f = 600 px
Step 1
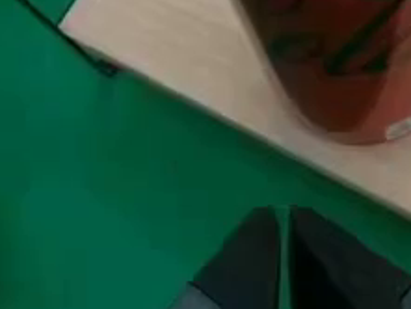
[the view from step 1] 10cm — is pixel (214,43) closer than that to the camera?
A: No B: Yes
A
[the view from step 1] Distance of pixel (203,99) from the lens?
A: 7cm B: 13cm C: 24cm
C
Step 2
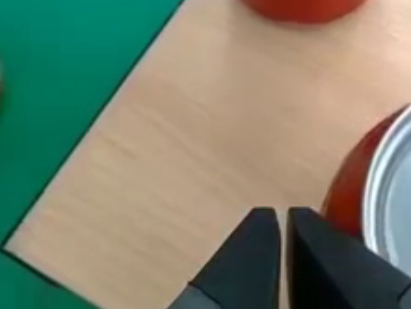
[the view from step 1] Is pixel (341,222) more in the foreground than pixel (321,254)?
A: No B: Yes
A
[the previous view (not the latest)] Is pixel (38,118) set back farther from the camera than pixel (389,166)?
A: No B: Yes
B
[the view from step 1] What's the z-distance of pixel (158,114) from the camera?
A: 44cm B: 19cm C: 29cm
C
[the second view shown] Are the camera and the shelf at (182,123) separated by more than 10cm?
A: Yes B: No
A
